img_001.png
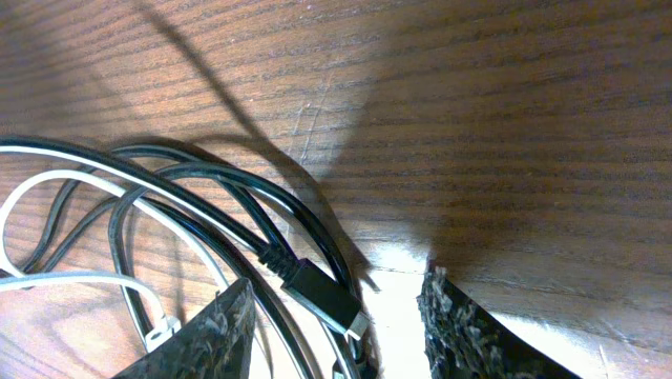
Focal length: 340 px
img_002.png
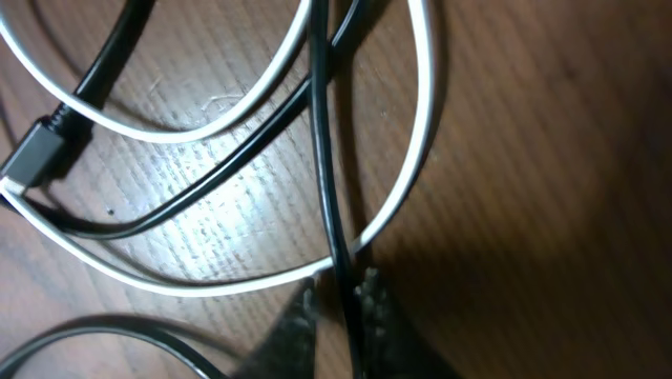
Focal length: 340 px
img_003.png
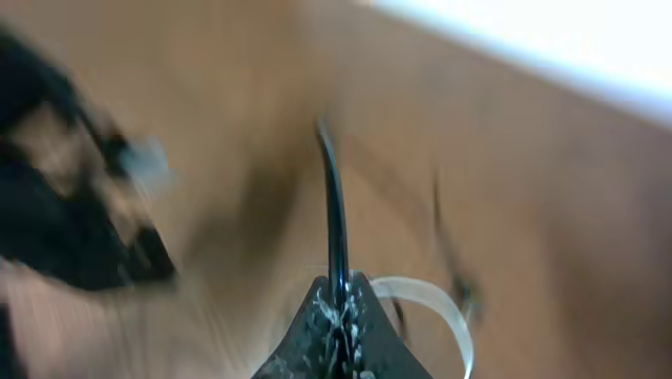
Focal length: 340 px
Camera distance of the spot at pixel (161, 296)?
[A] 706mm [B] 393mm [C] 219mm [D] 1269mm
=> [B] 393mm
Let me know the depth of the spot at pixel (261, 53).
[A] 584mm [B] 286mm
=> [A] 584mm
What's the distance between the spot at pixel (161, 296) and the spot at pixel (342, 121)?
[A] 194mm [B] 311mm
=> [B] 311mm
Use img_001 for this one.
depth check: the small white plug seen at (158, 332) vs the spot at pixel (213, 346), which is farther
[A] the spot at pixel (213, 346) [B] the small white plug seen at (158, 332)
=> [B] the small white plug seen at (158, 332)
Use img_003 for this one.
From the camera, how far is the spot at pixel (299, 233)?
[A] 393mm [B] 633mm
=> [A] 393mm
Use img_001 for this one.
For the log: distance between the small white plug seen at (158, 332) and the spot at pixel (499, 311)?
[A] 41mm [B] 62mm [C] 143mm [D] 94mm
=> [C] 143mm
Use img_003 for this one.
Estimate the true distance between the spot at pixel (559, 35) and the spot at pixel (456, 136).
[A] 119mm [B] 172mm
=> [B] 172mm
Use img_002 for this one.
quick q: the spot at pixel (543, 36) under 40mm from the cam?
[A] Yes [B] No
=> [B] No
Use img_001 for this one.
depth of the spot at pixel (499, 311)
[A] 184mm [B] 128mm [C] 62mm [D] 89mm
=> [D] 89mm
